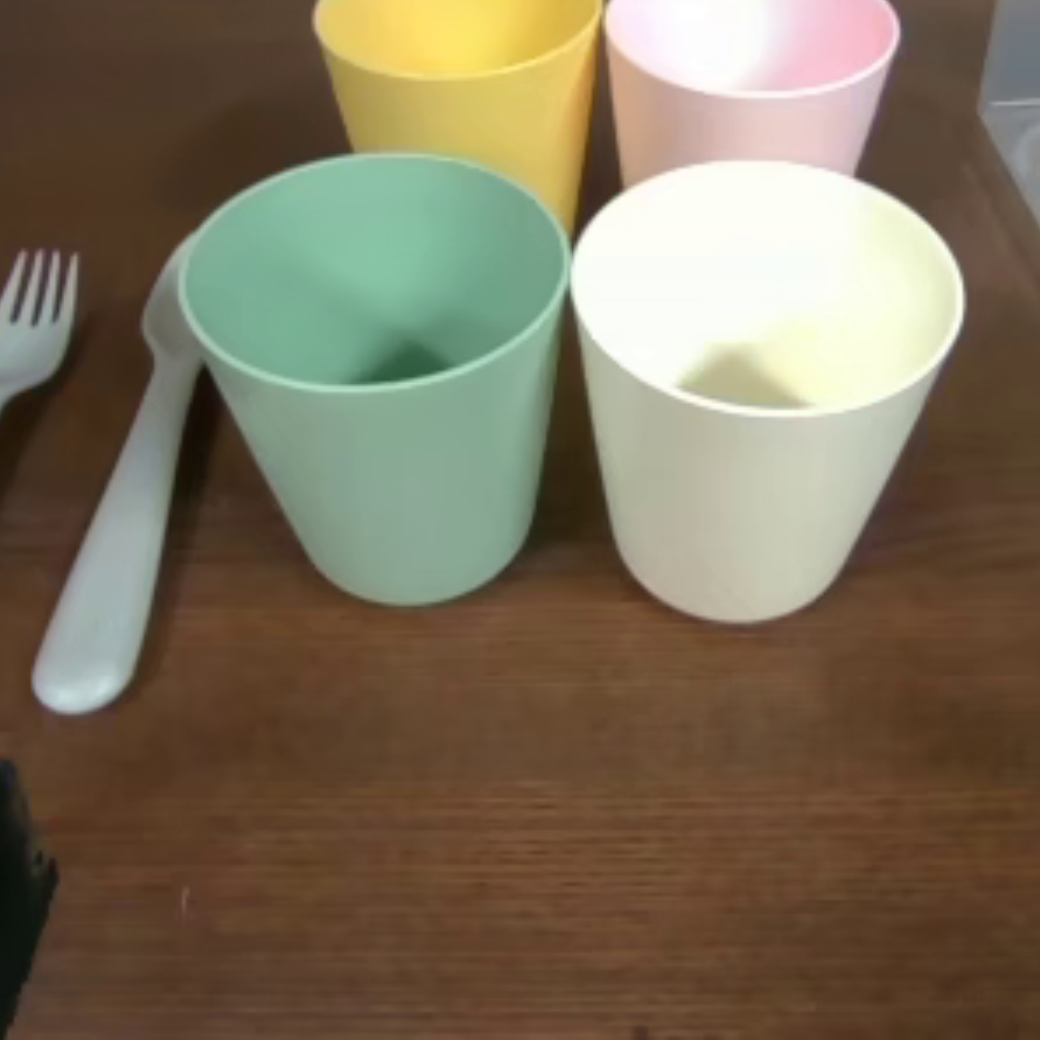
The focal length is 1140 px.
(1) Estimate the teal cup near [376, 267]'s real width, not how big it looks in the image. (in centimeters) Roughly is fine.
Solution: around 7 cm
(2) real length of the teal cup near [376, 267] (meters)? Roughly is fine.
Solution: around 0.10 m
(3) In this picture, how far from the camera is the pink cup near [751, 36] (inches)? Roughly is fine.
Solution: around 13 in
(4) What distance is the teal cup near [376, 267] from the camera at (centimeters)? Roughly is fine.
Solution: around 27 cm
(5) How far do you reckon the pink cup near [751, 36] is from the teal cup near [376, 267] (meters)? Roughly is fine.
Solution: around 0.14 m
